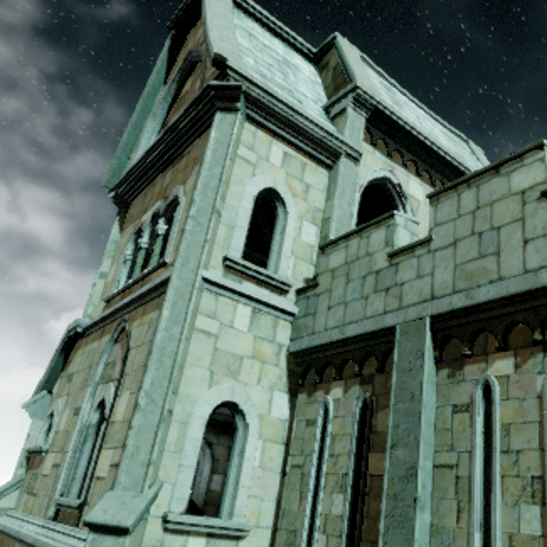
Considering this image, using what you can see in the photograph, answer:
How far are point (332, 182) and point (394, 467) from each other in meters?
6.79

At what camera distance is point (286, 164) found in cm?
1155

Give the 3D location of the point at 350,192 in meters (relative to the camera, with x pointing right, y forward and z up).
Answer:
(1.76, 11.91, 1.79)

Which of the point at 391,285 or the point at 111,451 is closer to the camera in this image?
the point at 391,285

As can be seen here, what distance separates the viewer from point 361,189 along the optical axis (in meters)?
12.6

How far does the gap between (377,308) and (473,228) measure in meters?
2.03

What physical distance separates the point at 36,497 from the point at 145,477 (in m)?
5.52

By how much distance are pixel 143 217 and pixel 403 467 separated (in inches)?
353

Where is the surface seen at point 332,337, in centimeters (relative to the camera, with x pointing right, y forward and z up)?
(104, 916, -110)

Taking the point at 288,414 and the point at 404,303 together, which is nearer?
the point at 404,303

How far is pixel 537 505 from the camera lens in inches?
212

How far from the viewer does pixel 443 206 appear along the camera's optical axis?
26.5ft

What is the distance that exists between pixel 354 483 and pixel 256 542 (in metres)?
2.30

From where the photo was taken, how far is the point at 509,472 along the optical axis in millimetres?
5802

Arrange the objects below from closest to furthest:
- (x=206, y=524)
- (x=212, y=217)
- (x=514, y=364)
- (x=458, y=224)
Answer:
(x=514, y=364), (x=458, y=224), (x=206, y=524), (x=212, y=217)

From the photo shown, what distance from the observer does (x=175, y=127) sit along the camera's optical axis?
1245 cm

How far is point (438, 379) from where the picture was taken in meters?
7.18

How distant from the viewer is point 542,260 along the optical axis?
6.21 metres

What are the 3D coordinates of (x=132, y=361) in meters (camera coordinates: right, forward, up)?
(-2.54, 10.25, -1.62)

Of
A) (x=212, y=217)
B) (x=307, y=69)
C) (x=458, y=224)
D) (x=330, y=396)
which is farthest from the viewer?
(x=307, y=69)

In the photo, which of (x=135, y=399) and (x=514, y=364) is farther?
(x=135, y=399)

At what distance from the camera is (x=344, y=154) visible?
12053 mm

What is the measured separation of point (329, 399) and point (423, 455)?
248 cm
